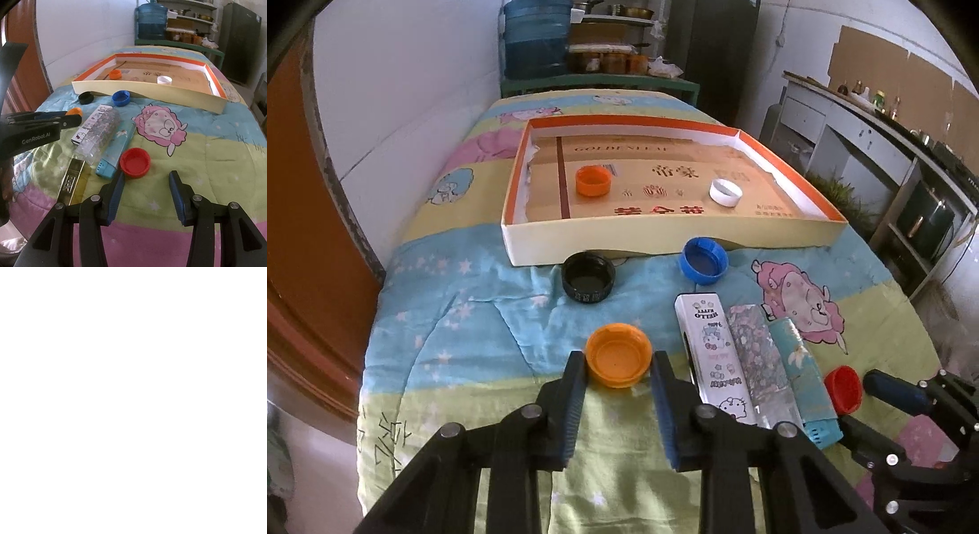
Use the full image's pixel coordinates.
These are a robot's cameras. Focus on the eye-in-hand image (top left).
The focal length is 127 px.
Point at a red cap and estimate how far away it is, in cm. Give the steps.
Pixel: (135, 162)
Endpoints: (119, 160), (150, 165)
Size in pixels = sqrt((150 - 119)**2 + (165 - 160)**2) = 31 px
Physical size ~ 3.1 cm
Distance from the camera = focal length * physical size / size in pixels = 127 * 3.1 / 31 = 12.7 cm
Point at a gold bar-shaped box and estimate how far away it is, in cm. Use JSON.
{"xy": [71, 181], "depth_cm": 10.3}
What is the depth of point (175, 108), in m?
0.198
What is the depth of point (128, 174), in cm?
12.0
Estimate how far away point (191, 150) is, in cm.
15.0
